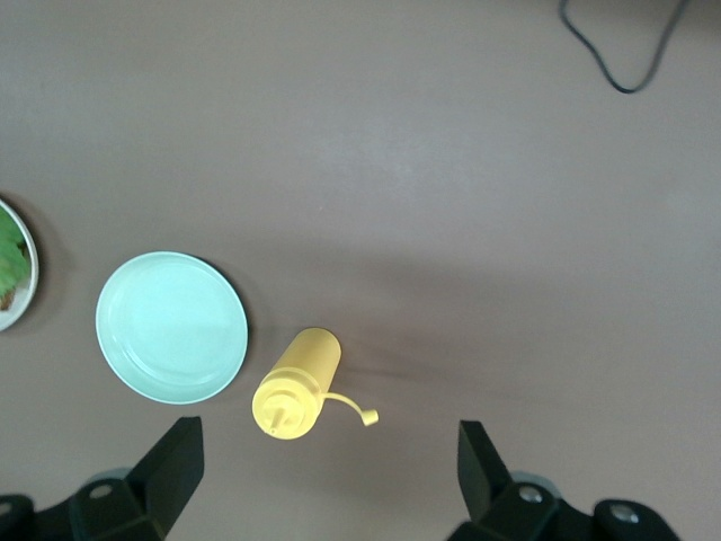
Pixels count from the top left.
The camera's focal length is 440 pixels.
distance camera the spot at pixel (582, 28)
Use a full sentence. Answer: The estimated depth of the spot at pixel (582, 28) from the camera is 47.8 centimetres.
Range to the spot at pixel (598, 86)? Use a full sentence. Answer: In this image, the depth of the spot at pixel (598, 86) is roughly 48.6 centimetres.
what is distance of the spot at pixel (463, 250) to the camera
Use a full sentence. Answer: From the viewpoint of this photo, the spot at pixel (463, 250) is 52.6 centimetres away.
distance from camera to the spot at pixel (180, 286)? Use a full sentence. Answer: Looking through the camera, the spot at pixel (180, 286) is about 55.3 centimetres away.
